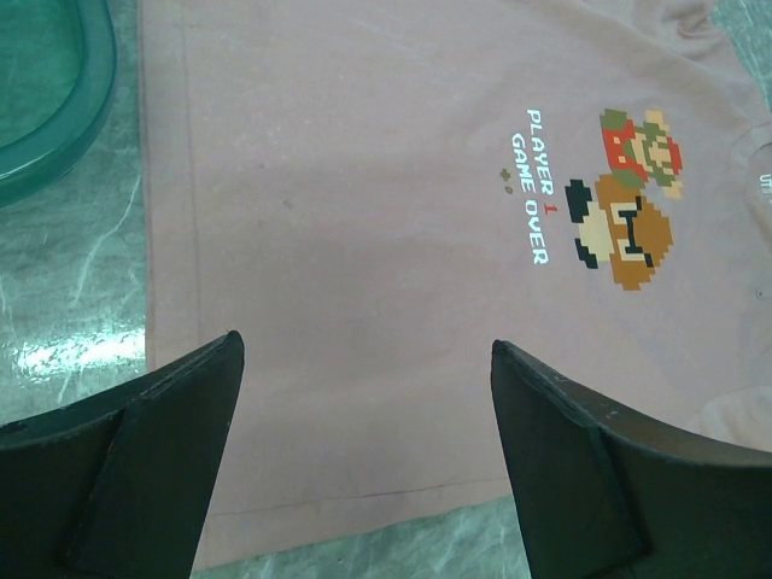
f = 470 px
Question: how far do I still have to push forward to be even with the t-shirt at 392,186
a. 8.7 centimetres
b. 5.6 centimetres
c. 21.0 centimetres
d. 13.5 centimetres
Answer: c

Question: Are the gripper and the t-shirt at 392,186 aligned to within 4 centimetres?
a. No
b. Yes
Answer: a

